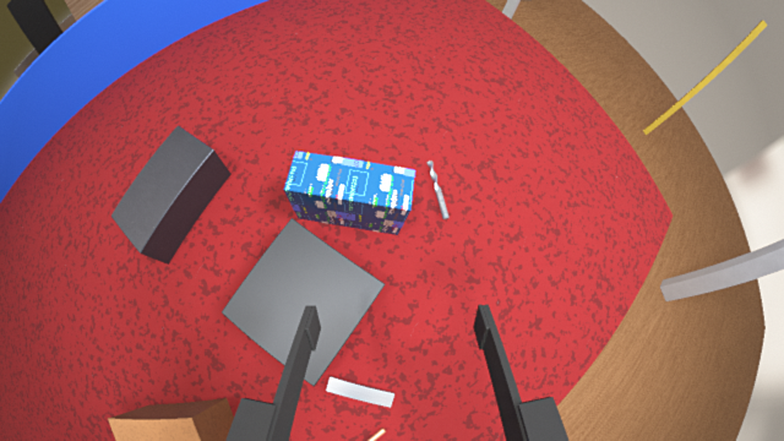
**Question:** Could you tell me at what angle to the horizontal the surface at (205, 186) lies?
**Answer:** 90°

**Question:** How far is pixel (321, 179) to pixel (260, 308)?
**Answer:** 11.5 cm

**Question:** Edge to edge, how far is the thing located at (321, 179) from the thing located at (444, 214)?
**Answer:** 4.0 cm

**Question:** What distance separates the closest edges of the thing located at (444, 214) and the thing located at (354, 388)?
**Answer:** 18.6 cm

